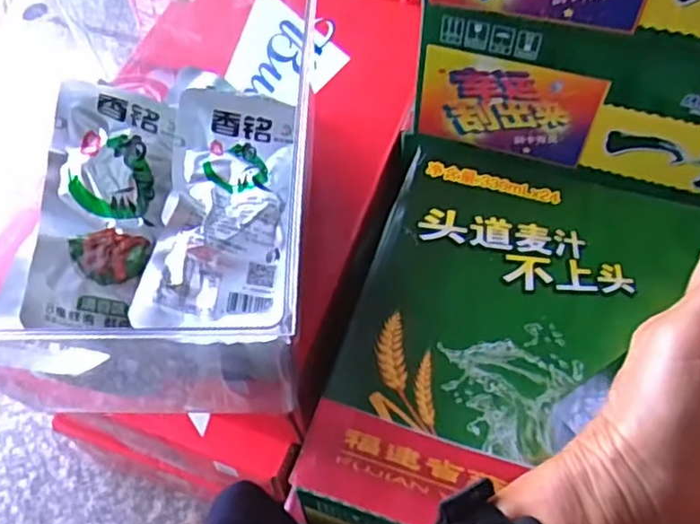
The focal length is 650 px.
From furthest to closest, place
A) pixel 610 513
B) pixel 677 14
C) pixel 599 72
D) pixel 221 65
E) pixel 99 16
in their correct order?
pixel 99 16
pixel 221 65
pixel 599 72
pixel 677 14
pixel 610 513

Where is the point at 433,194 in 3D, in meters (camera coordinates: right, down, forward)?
(0.060, -0.049, 0.475)

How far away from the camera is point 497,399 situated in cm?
39.1

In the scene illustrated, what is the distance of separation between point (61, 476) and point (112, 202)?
48.2 centimetres

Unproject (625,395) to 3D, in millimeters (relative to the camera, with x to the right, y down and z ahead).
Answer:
(104, 50, 248)

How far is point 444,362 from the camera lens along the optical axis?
40.5 centimetres

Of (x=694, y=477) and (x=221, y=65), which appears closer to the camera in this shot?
(x=694, y=477)

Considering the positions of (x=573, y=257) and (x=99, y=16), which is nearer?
(x=573, y=257)

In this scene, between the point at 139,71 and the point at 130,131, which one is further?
the point at 139,71

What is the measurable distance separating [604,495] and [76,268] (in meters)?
0.28

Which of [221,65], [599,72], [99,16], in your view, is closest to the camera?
[599,72]

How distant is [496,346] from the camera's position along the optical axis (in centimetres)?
41.0

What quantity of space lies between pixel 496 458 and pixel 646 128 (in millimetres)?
231

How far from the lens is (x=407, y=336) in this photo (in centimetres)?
41.4

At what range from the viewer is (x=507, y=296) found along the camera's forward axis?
1.409 feet

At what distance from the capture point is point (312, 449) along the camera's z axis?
378 mm

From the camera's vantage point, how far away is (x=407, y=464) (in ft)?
1.22

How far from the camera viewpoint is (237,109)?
0.43 meters

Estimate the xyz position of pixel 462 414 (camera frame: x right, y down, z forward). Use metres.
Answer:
(0.067, 0.090, 0.387)

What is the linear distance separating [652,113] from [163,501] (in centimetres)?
60.4

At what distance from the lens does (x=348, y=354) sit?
41.1 cm

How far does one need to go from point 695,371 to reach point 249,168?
270 mm

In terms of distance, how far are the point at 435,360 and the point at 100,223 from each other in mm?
215
